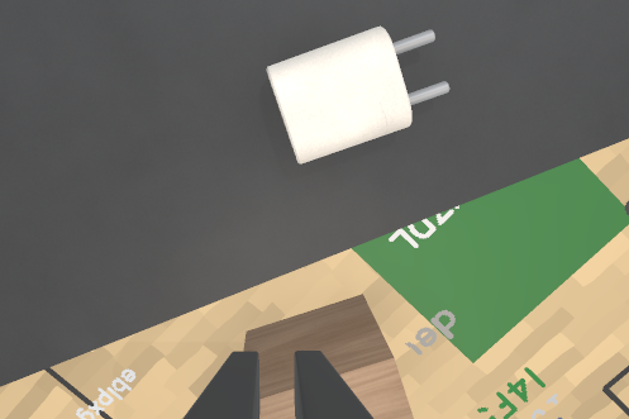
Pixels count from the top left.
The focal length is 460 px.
Lateral offset, tool tip to the charger near (347, 93)?
A. left: 24 mm
B. right: 24 mm
Answer:
B
Should the gripper go up or down in the onboard camera view so it's aimed squarely at the charger near (347, 93)?
A. up
B. down
Answer:
A
In this image, how far are the gripper's fingertips from the block near (357, 365)?
A. 41 mm
B. 111 mm
C. 67 mm
Answer:
A
In the direction the fingers point, how far is the charger near (347, 93) ahead of the jaws?
A. 118 mm
B. 54 mm
C. 25 mm
D. 11 mm
Answer:
B
